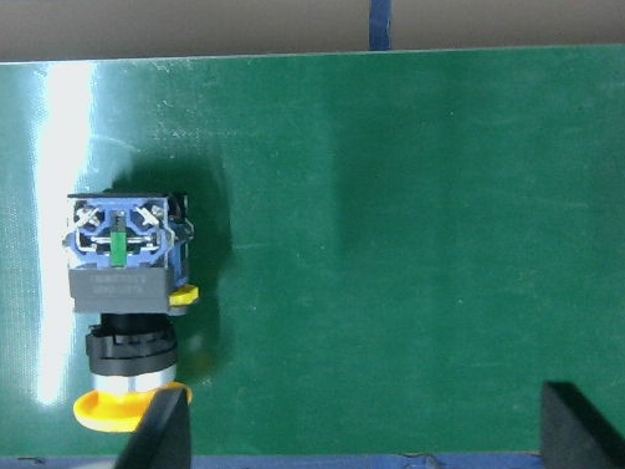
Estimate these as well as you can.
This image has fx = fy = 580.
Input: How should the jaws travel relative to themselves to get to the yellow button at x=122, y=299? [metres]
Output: Left 0.08 m, up 0.02 m, forward 0.04 m
